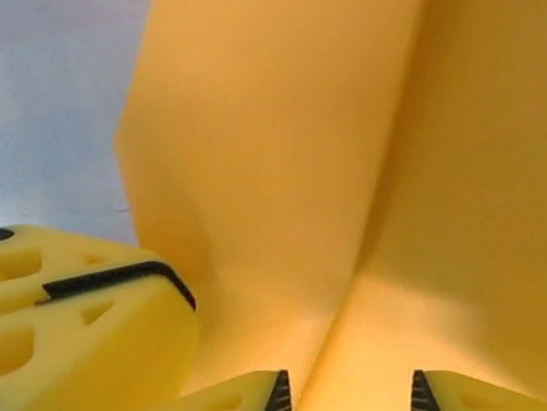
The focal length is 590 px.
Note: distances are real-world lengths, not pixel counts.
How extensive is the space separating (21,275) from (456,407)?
0.285 ft

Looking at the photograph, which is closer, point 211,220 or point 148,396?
point 148,396

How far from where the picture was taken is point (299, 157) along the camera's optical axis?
109 millimetres

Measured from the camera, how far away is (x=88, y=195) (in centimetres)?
16.6

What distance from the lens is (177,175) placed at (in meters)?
0.14

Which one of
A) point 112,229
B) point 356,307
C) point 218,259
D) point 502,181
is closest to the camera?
point 502,181

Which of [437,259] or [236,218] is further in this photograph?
[236,218]

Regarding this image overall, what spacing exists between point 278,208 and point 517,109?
0.176ft

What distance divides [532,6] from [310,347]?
0.267 feet

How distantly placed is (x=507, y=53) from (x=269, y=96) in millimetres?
46

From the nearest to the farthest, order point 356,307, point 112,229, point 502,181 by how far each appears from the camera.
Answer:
point 502,181
point 356,307
point 112,229

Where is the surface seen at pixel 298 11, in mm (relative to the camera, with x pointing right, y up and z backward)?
(4, 33, -97)

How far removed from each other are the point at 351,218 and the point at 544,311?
0.119ft

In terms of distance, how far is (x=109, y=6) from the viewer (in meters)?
0.13

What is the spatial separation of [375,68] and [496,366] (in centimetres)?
5.4

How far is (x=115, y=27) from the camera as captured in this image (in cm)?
13.1

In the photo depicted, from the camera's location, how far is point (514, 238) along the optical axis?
0.09 m

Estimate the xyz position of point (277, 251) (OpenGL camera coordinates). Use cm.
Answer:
(0.1, -0.9, -12.2)

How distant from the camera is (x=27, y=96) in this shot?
168mm

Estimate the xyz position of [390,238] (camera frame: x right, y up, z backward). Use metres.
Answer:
(0.021, -0.006, -0.102)

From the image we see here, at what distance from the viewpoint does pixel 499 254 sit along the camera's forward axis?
8.9cm

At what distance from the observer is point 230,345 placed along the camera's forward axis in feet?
0.46

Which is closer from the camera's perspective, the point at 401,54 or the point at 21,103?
the point at 401,54
